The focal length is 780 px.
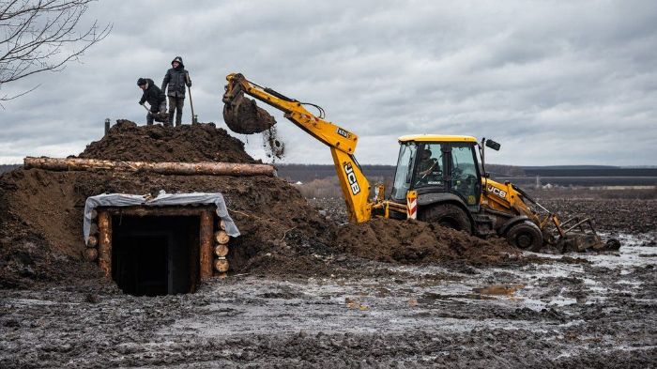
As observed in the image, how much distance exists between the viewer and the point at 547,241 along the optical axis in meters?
18.3

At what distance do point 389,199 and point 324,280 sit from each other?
5379mm

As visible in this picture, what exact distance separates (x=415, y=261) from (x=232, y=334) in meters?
7.31

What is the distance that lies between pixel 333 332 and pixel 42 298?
14.5ft

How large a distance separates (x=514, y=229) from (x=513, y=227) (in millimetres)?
52

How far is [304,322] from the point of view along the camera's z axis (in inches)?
355

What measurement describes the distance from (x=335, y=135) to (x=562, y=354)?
10252mm

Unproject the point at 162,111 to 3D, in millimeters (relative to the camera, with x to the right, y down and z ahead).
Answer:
(-3722, -1645, 17625)

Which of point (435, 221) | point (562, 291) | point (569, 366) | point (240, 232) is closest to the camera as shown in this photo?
point (569, 366)

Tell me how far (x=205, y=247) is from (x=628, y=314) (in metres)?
6.97

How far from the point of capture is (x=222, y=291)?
11.5 metres

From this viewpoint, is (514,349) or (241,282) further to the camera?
(241,282)

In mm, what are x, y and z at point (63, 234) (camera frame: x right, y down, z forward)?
(-4357, 817, 12891)

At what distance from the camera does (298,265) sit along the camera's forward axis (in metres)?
13.5

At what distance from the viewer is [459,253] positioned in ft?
50.3

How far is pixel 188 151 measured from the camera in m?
15.5

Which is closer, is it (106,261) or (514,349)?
(514,349)

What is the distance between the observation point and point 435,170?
16828 millimetres

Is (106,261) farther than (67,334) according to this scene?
Yes

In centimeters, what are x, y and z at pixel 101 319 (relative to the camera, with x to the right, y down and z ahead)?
(-255, 152, 881)

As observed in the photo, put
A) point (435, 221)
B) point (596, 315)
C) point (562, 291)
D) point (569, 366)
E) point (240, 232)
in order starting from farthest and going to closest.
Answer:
1. point (435, 221)
2. point (240, 232)
3. point (562, 291)
4. point (596, 315)
5. point (569, 366)

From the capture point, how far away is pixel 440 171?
1688 centimetres

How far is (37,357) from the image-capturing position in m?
7.00
